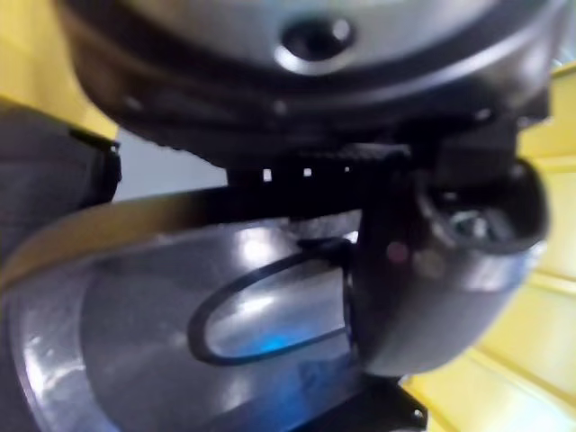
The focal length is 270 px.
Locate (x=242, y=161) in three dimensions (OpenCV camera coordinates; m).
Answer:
(-0.014, -0.017, 0.066)

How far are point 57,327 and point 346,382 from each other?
0.397ft

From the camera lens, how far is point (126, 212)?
6.8 centimetres

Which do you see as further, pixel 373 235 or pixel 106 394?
pixel 106 394

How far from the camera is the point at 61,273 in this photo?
0.233 ft

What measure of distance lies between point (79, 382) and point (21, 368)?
0.02m

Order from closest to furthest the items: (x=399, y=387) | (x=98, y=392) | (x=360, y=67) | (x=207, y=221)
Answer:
(x=360, y=67) < (x=207, y=221) < (x=98, y=392) < (x=399, y=387)

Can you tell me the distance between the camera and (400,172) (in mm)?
57

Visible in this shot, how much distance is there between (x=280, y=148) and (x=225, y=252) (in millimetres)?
44

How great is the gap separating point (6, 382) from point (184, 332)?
0.06 m

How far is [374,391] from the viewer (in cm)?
14.4

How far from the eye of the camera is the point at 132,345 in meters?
0.10

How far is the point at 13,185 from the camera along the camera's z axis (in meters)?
0.20

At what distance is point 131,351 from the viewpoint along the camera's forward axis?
10.3cm

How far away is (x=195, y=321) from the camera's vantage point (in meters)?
0.10

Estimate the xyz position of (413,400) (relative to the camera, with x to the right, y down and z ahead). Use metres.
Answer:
(0.065, 0.099, 0.155)

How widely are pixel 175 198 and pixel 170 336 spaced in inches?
2.42

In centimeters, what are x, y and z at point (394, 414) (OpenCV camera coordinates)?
(5.1, 9.9, 14.5)

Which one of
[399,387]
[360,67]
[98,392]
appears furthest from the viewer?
[399,387]

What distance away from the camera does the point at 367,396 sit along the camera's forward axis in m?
0.14

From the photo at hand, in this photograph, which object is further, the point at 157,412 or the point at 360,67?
the point at 157,412

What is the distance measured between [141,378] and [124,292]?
0.04 m
